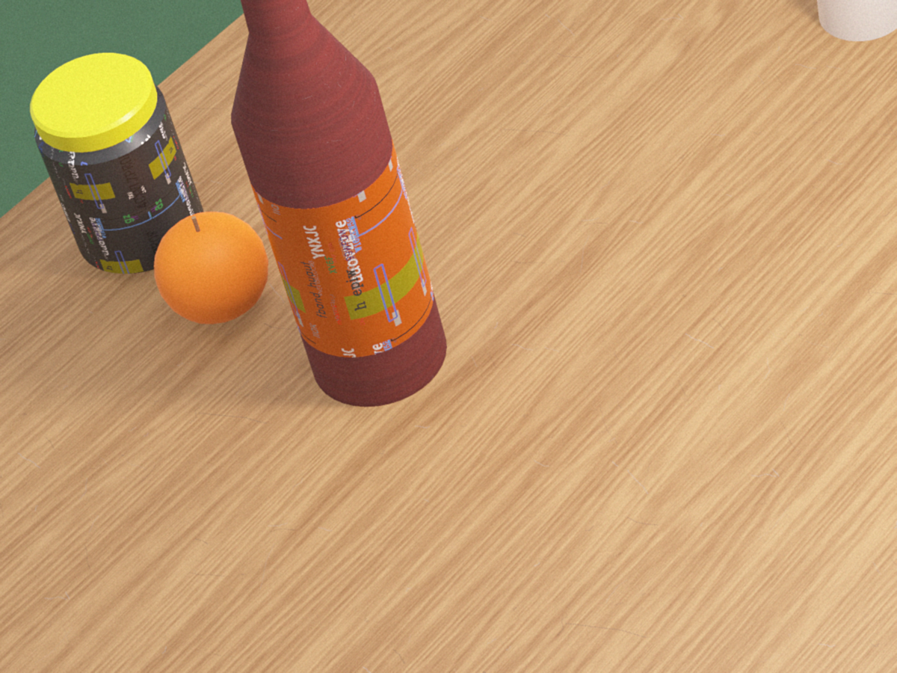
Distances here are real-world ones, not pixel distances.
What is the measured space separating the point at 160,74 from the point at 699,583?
1.920m

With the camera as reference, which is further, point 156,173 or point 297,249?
point 156,173

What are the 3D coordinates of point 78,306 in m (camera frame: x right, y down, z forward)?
(-0.215, -0.017, 1.507)

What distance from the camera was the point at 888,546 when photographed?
50.38 inches

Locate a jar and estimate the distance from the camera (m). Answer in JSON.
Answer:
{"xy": [113, 159], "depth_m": 1.448}

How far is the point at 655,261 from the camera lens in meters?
1.446

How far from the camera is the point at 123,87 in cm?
145.8

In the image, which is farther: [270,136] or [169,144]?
[169,144]

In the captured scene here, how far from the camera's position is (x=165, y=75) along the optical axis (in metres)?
3.093

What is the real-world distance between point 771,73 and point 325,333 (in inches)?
13.37

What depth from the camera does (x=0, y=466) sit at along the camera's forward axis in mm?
1430

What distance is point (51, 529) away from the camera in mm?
1391

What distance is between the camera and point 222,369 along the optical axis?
145.0 centimetres

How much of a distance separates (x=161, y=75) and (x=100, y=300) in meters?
1.619

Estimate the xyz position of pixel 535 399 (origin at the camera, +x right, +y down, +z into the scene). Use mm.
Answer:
(47, 34, 1391)

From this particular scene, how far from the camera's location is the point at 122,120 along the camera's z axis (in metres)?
1.440

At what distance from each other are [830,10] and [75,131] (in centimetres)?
45.0
